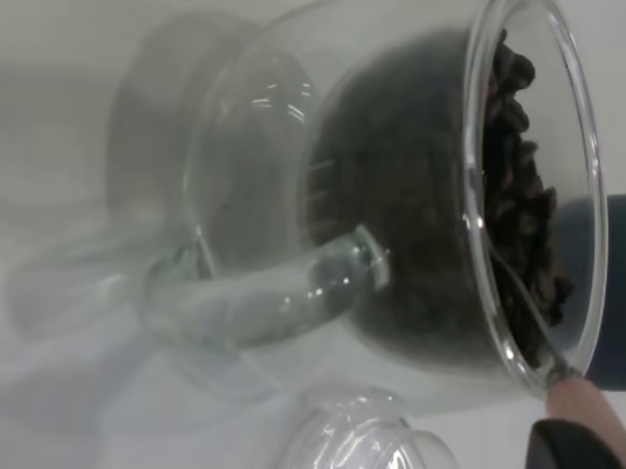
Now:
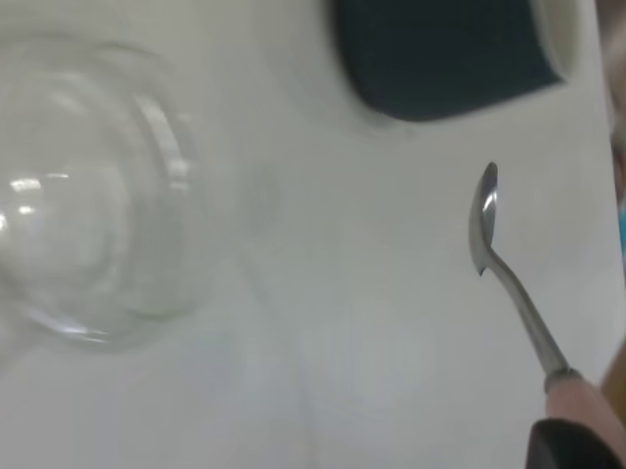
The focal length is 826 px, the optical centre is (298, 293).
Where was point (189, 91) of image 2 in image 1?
[411, 411]
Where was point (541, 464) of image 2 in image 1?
on the gripper
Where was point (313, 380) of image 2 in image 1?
out of view
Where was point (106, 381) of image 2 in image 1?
out of view
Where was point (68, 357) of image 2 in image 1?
out of view
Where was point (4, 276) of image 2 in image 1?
out of view
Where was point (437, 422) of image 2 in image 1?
out of view
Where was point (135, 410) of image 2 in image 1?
out of view
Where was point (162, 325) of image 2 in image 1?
out of view
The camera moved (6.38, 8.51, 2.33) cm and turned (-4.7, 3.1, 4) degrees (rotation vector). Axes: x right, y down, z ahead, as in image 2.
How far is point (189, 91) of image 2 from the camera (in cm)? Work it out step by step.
Match in image 1: (411, 411)
Lens distortion: small
Without the rotation = (411, 411) rotated by (4.7, -3.1, -4) degrees = (371, 336)
Shift in y = 336 - 91 = 245 px
Pixels from centre = 336 - 293 = 43 px
Depth = (focal length * move down - pixels from centre * move ahead) / shift = (826 * 8.51 - 43 * 2.33) / 245 = (7029.26 - 100.19) / 245 = 6929.07 / 245 = 28.3 cm
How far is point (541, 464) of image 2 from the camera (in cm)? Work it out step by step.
Match in image 1: it moves with the camera, so can't triangulate
Depth by eye ≈ 11.9 cm
